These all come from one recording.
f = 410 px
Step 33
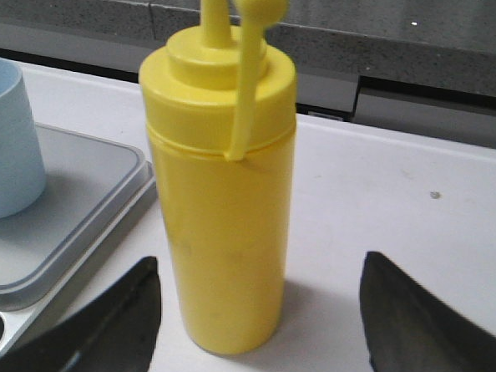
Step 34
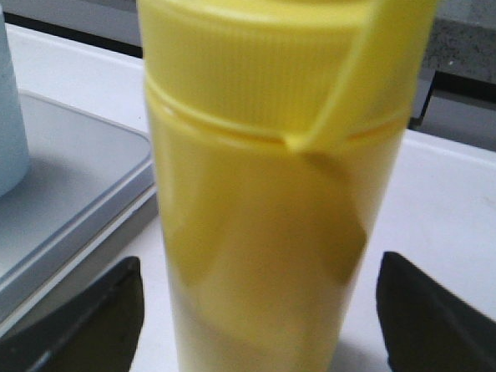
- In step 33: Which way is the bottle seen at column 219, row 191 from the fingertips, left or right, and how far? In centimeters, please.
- 1.9 centimeters to the left
